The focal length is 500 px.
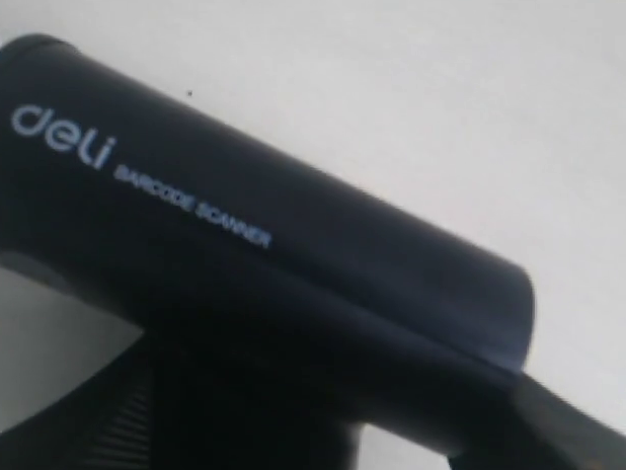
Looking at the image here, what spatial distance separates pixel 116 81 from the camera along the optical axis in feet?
0.26

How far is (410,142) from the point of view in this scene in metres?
0.16

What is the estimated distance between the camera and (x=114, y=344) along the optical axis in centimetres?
13.5

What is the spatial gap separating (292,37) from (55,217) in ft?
0.37

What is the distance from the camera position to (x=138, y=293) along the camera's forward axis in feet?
0.26

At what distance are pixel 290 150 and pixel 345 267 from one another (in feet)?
0.27

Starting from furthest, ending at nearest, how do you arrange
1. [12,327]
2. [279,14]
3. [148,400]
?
[279,14] → [12,327] → [148,400]

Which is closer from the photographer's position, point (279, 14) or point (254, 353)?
point (254, 353)

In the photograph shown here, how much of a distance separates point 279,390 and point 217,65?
0.345 ft

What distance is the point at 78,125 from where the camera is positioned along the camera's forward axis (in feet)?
0.24

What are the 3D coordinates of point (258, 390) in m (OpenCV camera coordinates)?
(-0.010, 0.029, 0.095)

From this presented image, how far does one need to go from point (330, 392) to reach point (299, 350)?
0.01 metres

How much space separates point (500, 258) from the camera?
90 mm

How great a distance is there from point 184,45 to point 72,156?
0.10 m

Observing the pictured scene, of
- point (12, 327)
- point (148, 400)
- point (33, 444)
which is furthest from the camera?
point (12, 327)

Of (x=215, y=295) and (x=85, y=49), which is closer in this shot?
(x=215, y=295)

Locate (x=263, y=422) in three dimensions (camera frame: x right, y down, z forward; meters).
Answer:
(-0.009, 0.035, 0.096)

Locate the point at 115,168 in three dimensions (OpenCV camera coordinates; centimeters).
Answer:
(-2.8, -1.0, 7.2)

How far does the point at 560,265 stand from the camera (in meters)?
0.16

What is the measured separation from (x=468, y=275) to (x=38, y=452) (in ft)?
0.22

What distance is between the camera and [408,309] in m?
0.08

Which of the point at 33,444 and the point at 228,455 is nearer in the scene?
the point at 33,444

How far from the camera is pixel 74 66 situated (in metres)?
0.08
